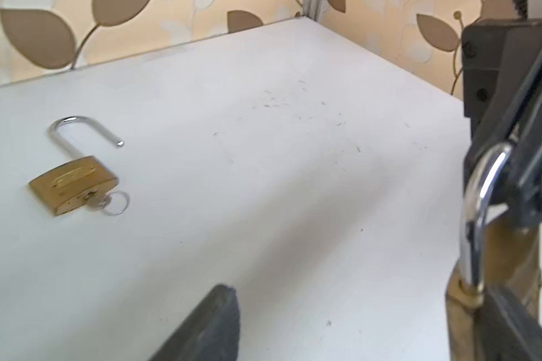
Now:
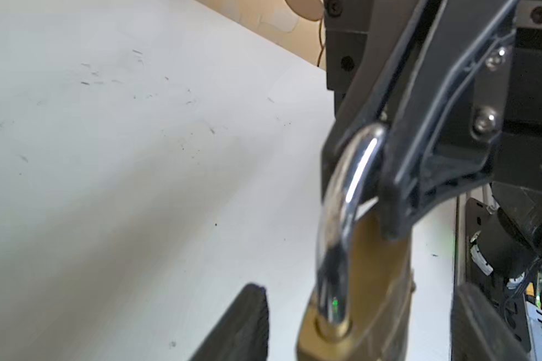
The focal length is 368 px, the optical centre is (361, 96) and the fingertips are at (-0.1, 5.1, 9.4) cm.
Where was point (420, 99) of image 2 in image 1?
out of view
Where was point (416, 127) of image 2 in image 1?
[537, 146]
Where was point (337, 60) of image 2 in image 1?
[473, 92]
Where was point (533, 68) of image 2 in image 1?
out of view
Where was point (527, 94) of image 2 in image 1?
out of view
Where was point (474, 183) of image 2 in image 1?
out of view
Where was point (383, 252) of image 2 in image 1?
[512, 246]
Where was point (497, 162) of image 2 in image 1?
out of view
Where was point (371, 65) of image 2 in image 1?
[502, 96]
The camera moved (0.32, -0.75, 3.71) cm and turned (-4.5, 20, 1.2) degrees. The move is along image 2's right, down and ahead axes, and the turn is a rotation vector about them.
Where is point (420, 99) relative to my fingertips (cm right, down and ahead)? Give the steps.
Match in image 1: out of view, so can't triangulate
Depth ≈ 8.0 cm
Right of the camera = (x - centre x) · depth / focal length = (420 - 361) · 8.0 / 368 = 1.3 cm
Down from the camera = (y - centre y) · depth / focal length = (99 - 96) · 8.0 / 368 = 0.1 cm
Offset = (right, down, depth) - fingertips = (1.3, 0.1, 8.0) - (-0.1, 5.1, 9.4) = (1.4, -5.0, -1.4) cm
Between the fingers? no
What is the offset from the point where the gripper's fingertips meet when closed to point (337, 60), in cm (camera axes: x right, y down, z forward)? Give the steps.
Match in image 1: (473, 92)
Lens distortion: small, but non-square pixels can throw off triangulation
Depth ≈ 15.1 cm
Right of the camera = (x - centre x) · depth / focal length = (337 - 361) · 15.1 / 368 = -1.0 cm
Down from the camera = (y - centre y) · depth / focal length = (60 - 96) · 15.1 / 368 = -1.5 cm
Offset = (right, down, depth) - fingertips = (-1.0, -1.5, 15.1) - (-0.1, 5.1, 9.4) = (-0.9, -6.6, 5.7) cm
Between the fingers? no
